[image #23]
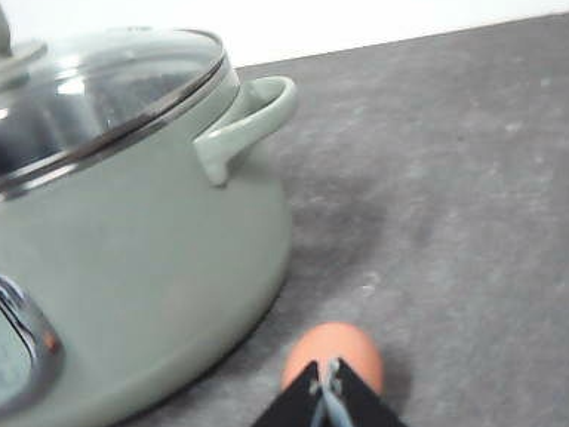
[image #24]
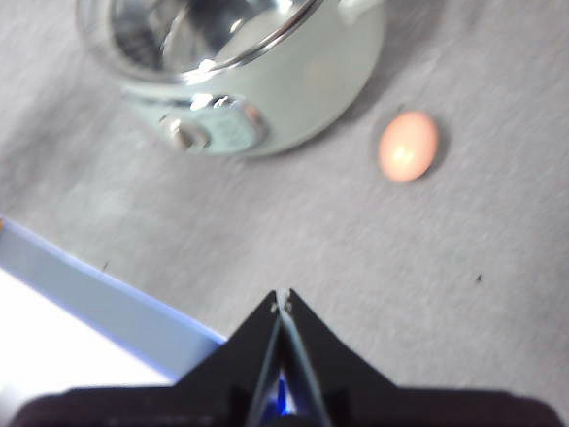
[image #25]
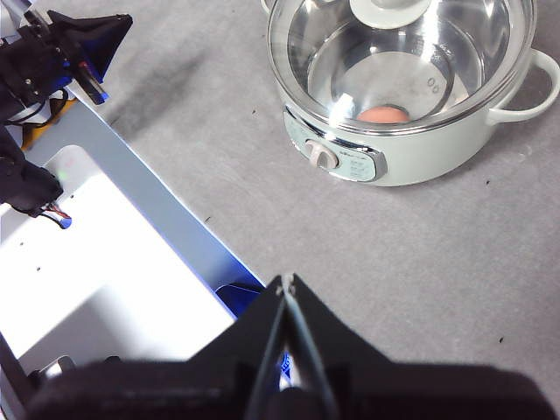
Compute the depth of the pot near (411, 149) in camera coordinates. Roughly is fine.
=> 35 centimeters or so.
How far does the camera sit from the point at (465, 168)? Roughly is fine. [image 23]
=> The depth is 47 centimeters.
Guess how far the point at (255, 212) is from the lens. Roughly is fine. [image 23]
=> Close to 34 centimeters.
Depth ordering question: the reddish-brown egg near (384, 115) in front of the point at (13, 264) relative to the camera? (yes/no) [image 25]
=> yes
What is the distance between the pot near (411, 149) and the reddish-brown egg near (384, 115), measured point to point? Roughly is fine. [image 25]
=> They're about 11 centimeters apart.
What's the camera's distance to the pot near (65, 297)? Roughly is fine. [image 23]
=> Estimated at 28 centimeters.
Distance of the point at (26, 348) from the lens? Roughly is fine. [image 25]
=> It's 48 centimeters away.
